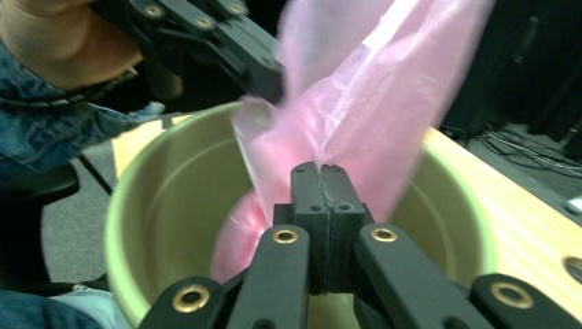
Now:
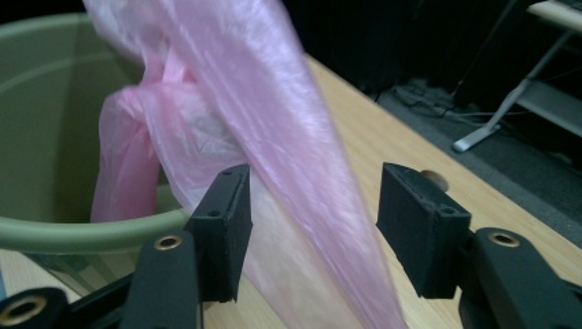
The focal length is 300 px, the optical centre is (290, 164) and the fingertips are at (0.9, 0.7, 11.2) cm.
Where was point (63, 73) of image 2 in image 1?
[219, 150]
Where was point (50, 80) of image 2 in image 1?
[206, 159]
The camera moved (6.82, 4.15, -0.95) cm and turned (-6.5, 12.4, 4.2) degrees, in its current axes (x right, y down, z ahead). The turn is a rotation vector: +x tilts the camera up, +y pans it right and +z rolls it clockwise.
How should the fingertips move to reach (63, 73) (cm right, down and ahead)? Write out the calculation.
Match in image 1: (219, 150)
Lens distortion: small
Corrected for the turn = (219, 150) rotated by (6.5, -12.4, -4.2) degrees = (142, 121)
Shift in x = 142 - 63 = 79 px
Pixels from centre = 142 - 290 = -148 px
Depth = (focal length × move right - pixels from centre × move ahead) / shift = (300 × 6.82 - (-148) × (-0.95)) / 79 = (2046 - 140.6) / 79 = 1905.4 / 79 = 24.1 cm
Right of the camera ≈ -18.4 cm
Down from the camera ≈ -7.5 cm
From the fingertips = (right, down, depth) - fingertips = (-18.4, -7.5, 24.1) - (0.9, 0.7, 11.2) = (-19.3, -8.2, 12.9) cm
Between the fingers? no
